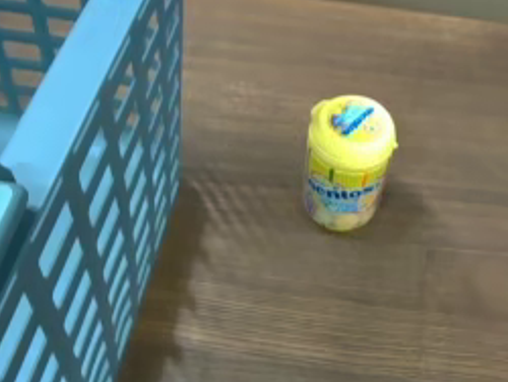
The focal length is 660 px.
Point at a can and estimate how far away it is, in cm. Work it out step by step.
Pixel: (350, 133)
Endpoints: (308, 160), (387, 166)
Size in the image = sqrt((387 - 308)**2 + (166 - 160)**2) = 79 px
Actual size ~ 5.2 cm
Distance = focal length * actual size / size in the image = 660 * 5.2 / 79 = 43.4 cm
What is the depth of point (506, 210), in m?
0.51
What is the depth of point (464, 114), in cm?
57.3
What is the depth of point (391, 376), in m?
0.42
